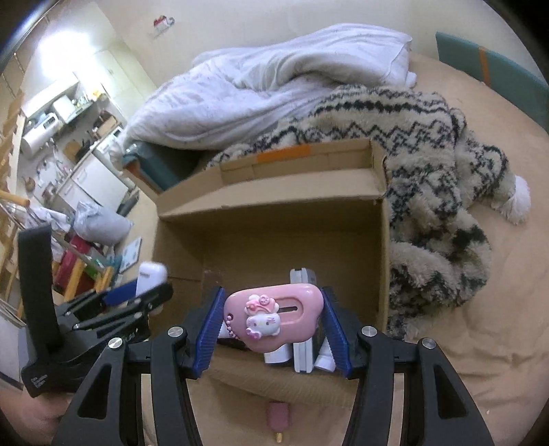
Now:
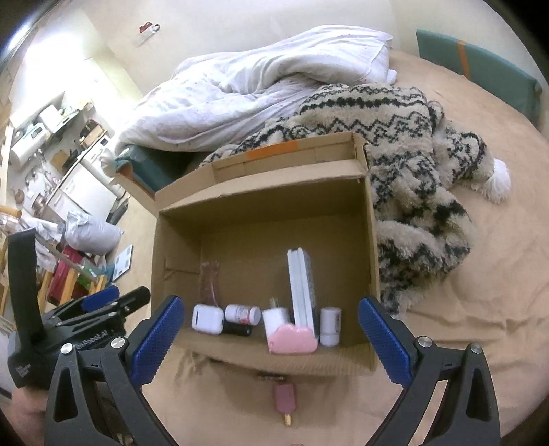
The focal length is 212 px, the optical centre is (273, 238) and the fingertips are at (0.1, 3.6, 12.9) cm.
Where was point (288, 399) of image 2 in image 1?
[281, 417]
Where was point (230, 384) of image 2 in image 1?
[224, 397]
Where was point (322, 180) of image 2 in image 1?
[336, 199]
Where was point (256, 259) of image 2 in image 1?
[260, 273]
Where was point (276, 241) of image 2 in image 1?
[283, 254]
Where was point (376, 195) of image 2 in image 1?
[392, 211]
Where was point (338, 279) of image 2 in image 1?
[343, 301]
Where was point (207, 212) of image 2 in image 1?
[210, 220]
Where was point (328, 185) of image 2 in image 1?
[342, 203]
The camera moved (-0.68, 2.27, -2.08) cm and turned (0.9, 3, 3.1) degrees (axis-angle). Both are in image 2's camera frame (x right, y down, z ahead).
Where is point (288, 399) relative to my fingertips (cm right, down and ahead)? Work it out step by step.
Match in image 1: (281, 417)
Lens distortion: too large to triangulate
Depth ~ 21.5 cm
Right of the camera ~ 1.9 cm
Down from the camera ~ 20.9 cm
From the fingertips = (right, down, depth) - fingertips = (1.9, 20.9, 21.5) - (0.1, 3.6, 12.9) = (1.8, 17.3, 8.6) cm
Between the fingers? no
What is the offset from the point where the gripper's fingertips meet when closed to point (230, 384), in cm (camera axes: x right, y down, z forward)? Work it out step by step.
Match in image 1: (224, 397)
Lens distortion: too large to triangulate
Depth ~ 25.4 cm
Right of the camera ~ -6.3 cm
Down from the camera ~ 21.6 cm
From the fingertips = (right, down, depth) - fingertips = (-6.3, 21.6, 25.4) - (0.1, 3.6, 12.9) = (-6.4, 18.0, 12.5) cm
Between the fingers? no
